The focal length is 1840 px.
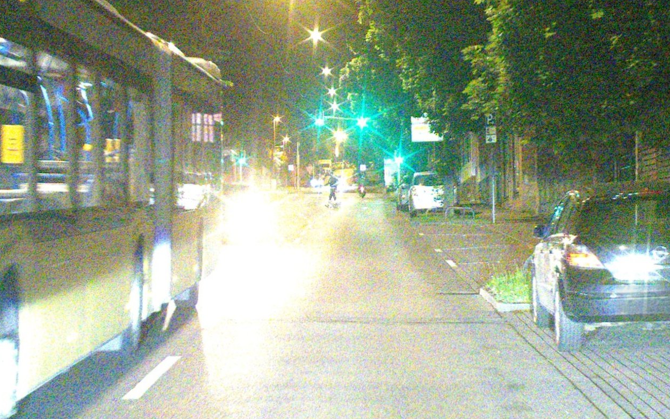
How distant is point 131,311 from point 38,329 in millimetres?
3454

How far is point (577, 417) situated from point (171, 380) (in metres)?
3.55

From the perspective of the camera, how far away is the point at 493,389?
44.3ft

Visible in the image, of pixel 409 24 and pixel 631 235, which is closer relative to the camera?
pixel 631 235

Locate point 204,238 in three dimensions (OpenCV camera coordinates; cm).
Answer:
(-142, 31, 2012)

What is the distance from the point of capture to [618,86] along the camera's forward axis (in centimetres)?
2145

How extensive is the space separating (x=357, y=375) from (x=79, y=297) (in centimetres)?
340

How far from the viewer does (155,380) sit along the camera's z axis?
46.6ft

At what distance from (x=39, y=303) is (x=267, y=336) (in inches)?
299

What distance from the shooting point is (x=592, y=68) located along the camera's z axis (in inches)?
842

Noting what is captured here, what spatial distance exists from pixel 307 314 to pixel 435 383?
280 inches

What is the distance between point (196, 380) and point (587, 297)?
139 inches

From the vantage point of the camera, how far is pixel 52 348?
10.9 m

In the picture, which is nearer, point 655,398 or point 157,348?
point 655,398

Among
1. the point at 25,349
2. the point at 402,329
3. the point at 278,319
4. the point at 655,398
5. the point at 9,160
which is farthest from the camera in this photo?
the point at 278,319

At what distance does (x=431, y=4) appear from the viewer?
5570 cm

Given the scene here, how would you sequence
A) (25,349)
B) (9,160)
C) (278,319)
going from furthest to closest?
(278,319)
(25,349)
(9,160)

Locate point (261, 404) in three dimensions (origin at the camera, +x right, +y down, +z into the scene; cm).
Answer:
(-50, 133, 1265)

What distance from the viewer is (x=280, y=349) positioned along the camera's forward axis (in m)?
16.9

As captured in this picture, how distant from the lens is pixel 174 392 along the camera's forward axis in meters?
13.5

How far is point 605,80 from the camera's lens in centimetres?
2147

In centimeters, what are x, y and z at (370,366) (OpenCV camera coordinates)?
(30, 129, 1525)

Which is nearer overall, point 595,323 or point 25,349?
point 25,349
